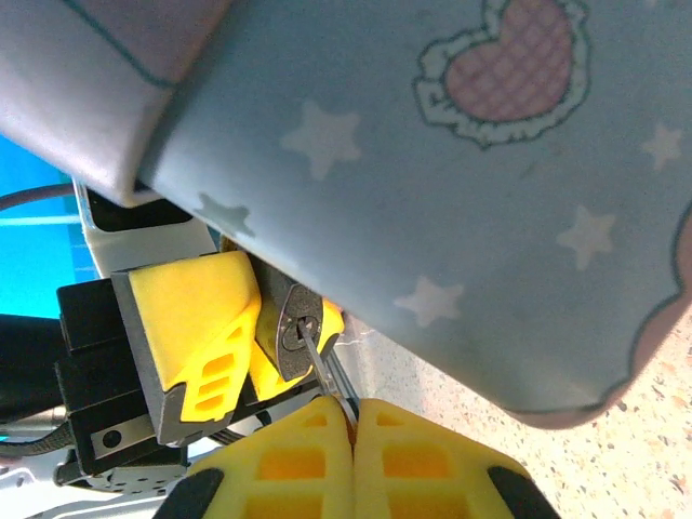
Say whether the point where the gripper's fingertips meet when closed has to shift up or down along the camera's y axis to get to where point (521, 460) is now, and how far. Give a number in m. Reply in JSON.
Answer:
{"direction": "down", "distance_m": 0.055}

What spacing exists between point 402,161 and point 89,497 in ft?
1.069

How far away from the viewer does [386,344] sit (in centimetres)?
39.6

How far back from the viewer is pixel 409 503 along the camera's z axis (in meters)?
0.059

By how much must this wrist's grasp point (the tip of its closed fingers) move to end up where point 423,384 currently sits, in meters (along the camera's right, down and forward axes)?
(0.054, 0.054, 0.216)

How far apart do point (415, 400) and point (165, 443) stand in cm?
23.0

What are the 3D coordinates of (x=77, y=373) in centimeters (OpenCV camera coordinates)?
(-9.6, 3.9, 14.9)

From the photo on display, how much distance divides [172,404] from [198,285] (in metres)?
0.035

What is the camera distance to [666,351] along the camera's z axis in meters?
0.119

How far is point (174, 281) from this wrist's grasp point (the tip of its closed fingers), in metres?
0.058

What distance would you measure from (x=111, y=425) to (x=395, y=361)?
258 millimetres

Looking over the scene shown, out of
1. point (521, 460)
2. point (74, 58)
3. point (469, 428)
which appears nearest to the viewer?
point (74, 58)

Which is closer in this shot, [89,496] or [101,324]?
[101,324]

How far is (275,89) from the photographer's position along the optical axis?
0.039m

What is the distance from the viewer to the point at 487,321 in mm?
45

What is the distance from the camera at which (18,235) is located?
63.2 cm

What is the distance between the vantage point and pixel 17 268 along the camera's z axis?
2.087 ft

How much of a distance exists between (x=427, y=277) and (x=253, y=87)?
25 mm

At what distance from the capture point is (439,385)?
0.280 metres

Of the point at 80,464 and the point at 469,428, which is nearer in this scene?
the point at 80,464

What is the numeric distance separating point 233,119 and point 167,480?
26.9cm

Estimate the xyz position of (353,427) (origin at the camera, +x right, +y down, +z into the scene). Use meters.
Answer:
(0.001, 0.030, 0.076)

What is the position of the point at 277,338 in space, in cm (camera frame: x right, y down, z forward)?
(-1.9, 2.0, 11.4)

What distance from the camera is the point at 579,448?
6.14 inches

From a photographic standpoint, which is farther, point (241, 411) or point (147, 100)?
point (241, 411)

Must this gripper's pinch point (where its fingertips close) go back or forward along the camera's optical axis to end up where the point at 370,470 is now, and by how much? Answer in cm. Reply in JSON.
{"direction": "back", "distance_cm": 3.1}

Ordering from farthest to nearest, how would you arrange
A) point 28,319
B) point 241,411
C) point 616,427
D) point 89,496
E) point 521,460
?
point 89,496
point 28,319
point 521,460
point 241,411
point 616,427
